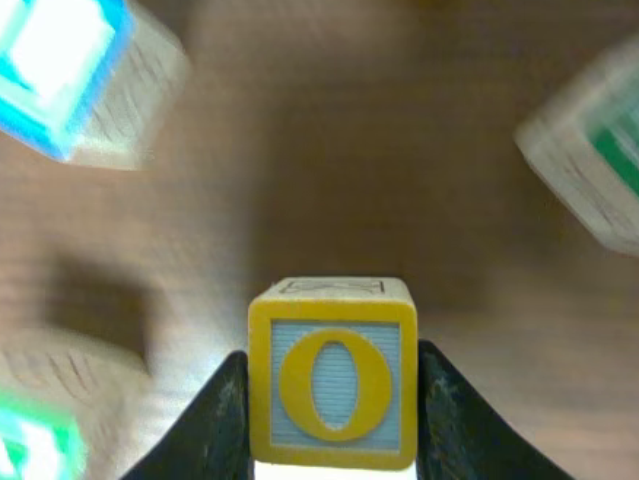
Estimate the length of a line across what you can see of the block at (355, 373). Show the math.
Actual size ≈ 2.9 cm
Edge pixels: (248, 373), (416, 373)
Size in the image = 416 - 248 = 168 px
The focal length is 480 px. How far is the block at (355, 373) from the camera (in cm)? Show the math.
Depth = focal length × actual size / size in the image = 480 × 2.9 / 168 = 8.3 cm
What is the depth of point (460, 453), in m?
0.07
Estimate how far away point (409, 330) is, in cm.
8.1
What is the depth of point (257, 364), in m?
0.08
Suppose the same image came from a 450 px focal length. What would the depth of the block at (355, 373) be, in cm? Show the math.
Depth = focal length × actual size / size in the image = 450 × 2.9 / 168 = 7.8 cm
